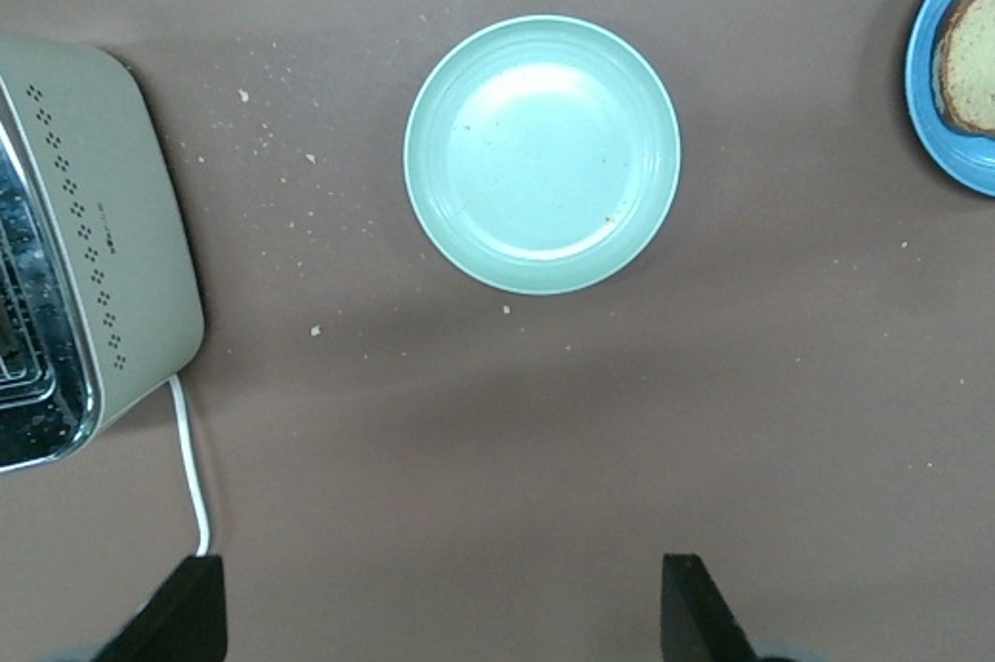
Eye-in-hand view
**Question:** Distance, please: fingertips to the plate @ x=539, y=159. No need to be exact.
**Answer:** Around 0.42 metres to the plate @ x=539, y=159.

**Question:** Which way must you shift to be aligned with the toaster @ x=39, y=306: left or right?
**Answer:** Left!

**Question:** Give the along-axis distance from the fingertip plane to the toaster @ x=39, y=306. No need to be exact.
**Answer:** It's 0.23 metres.

